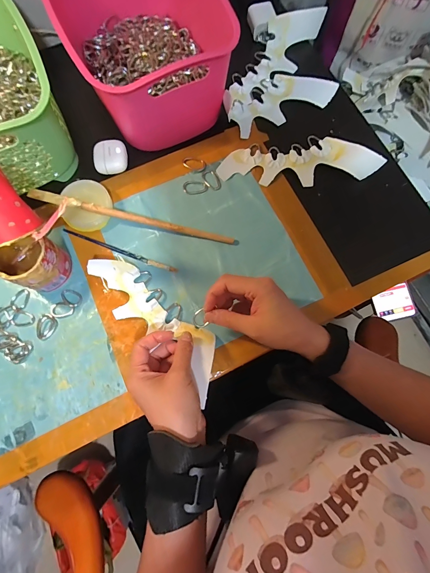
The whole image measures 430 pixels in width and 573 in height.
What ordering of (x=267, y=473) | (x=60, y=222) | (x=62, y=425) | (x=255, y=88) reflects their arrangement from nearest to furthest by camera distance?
(x=267, y=473), (x=62, y=425), (x=60, y=222), (x=255, y=88)

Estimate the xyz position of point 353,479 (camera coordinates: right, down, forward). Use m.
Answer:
(0.108, 0.150, 0.223)

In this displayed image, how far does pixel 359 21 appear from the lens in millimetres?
582

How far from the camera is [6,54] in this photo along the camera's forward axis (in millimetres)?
410

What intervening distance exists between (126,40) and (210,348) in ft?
1.516

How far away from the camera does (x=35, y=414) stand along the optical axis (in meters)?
0.350

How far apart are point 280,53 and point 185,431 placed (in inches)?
22.57

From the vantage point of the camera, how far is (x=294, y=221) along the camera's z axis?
1.357ft

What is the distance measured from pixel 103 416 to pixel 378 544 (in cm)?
29.3

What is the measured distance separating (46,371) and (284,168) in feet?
1.401

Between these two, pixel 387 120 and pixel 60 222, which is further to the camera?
pixel 387 120

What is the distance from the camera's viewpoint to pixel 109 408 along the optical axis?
0.352 m

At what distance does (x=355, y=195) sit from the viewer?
425 millimetres

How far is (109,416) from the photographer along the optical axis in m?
0.351

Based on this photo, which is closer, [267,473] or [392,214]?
[267,473]

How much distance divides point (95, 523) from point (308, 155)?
0.605 metres

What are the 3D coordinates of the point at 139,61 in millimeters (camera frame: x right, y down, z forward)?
(-106, -319, 408)

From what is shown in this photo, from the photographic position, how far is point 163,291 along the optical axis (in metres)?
0.387

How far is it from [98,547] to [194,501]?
25.0cm

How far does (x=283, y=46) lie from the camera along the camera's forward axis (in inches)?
18.48

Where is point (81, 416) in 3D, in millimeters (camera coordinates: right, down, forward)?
(-161, 158, 349)

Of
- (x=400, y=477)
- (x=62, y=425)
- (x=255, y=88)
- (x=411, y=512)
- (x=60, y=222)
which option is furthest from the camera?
(x=255, y=88)
